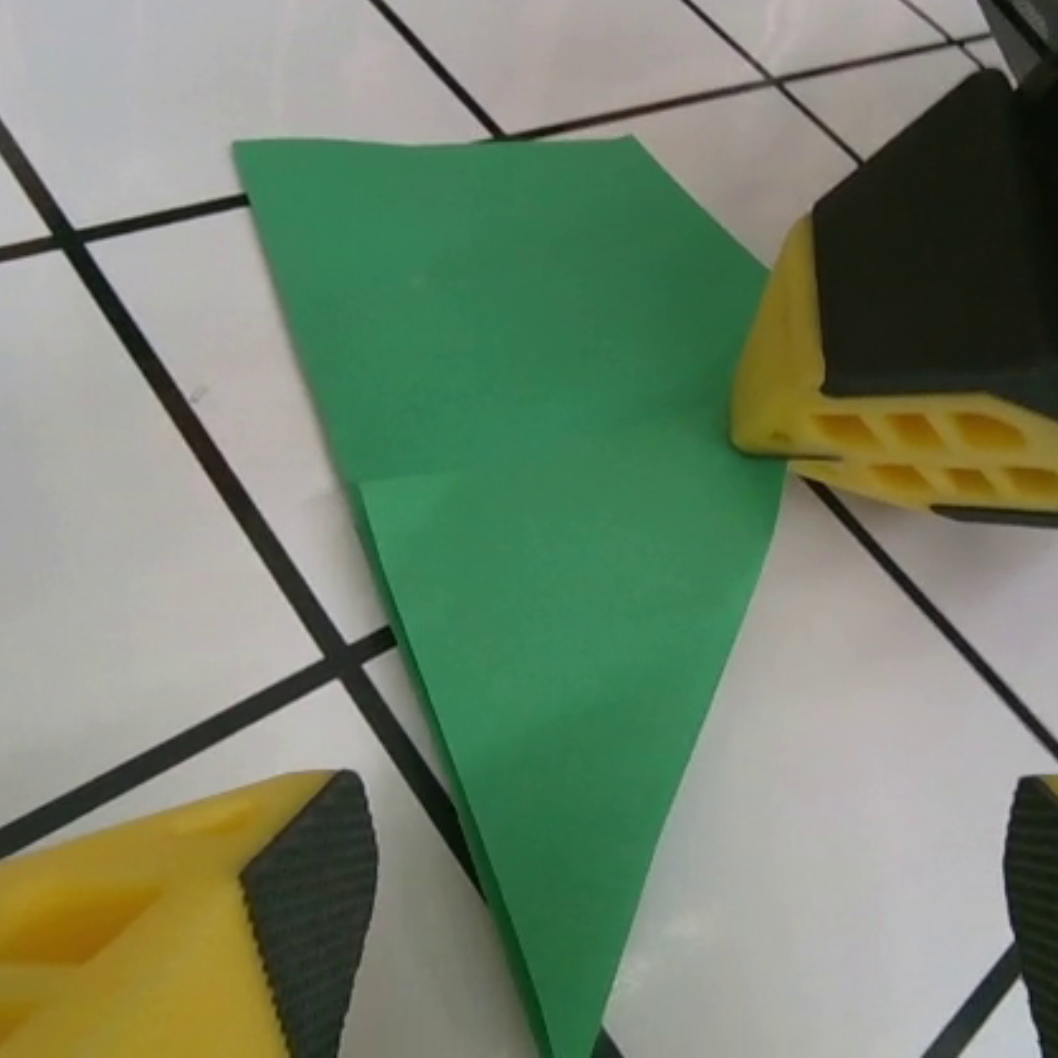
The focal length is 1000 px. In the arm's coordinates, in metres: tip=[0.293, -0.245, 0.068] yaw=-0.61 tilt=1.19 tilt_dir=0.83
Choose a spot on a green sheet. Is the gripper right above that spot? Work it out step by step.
Green sheet: pixel (520, 317)
Spot straight below the gripper: (550, 971)
Offset right in the picture ≈ -0.019 m
Offset up in the picture ≈ 0.122 m
Picture right, in the arm's axes = (cos(yaw), sin(yaw)) = (cos(-0.61), sin(-0.61)) = (0.820, -0.573)
Picture up, in the arm's axes = (-sin(yaw), cos(yaw)) = (0.573, 0.820)
Move = offset right × picture right + offset up × picture up = -0.019 × (0.820, -0.573) + 0.122 × (0.573, 0.820) = (0.054, 0.111) m
New position = tip + move = (0.293, -0.245) + (0.054, 0.111) = (0.347, -0.134) m
Length of the move = √(0.054² + 0.111²) = 0.123 m
Lined up (within 0.02 m)? 0.123 ≥ 0.02, so no
